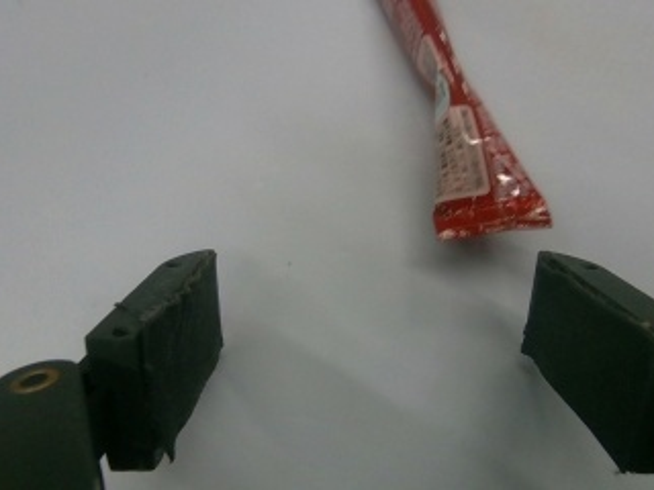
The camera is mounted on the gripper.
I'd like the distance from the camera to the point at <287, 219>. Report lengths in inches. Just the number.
5.0
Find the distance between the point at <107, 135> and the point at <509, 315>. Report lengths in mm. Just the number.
131
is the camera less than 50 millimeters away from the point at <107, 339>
no
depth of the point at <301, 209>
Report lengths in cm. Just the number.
12.8
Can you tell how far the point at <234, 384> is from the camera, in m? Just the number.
0.108
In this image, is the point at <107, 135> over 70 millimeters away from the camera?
yes
